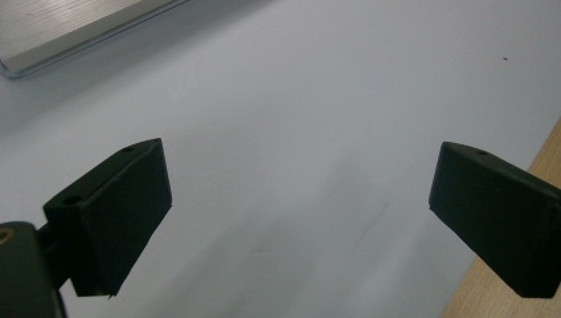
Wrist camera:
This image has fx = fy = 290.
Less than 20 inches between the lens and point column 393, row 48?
yes
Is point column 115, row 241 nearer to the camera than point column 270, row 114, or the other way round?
point column 115, row 241
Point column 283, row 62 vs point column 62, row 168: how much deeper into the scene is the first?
1.9 inches
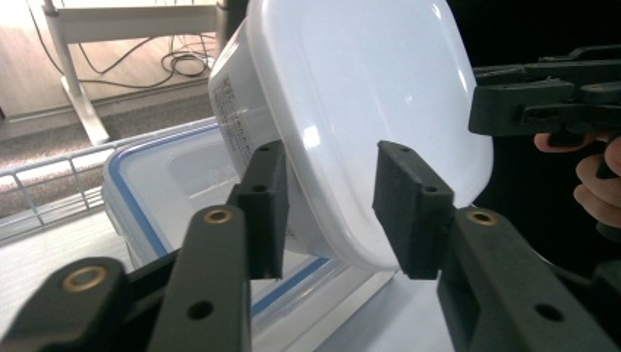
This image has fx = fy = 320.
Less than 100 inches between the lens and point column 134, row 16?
yes
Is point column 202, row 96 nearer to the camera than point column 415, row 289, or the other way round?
point column 415, row 289
